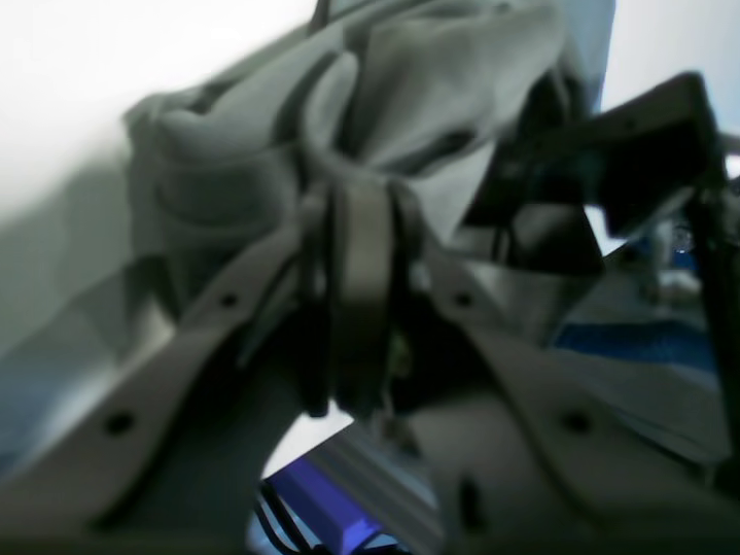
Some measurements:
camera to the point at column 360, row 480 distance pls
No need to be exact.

Approx. 44 centimeters

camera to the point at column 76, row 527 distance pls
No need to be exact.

Approx. 5 centimeters

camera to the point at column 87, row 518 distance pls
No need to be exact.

Approx. 5 centimeters

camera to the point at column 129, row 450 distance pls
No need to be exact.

Approx. 6 centimeters

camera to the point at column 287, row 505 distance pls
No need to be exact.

Approx. 49 centimeters

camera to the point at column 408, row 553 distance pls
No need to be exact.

Approx. 44 centimeters

